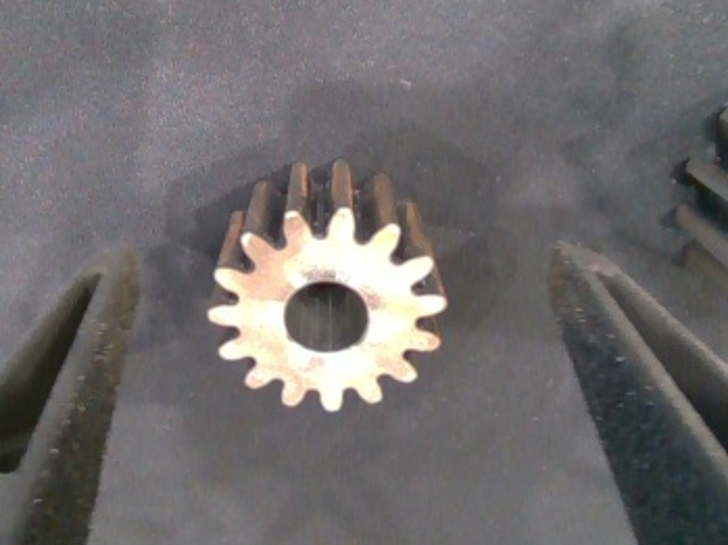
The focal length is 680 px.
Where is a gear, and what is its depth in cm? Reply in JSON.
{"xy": [328, 297], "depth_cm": 12.5}
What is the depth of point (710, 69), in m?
0.12
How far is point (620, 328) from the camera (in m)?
0.10
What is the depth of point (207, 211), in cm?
13.6
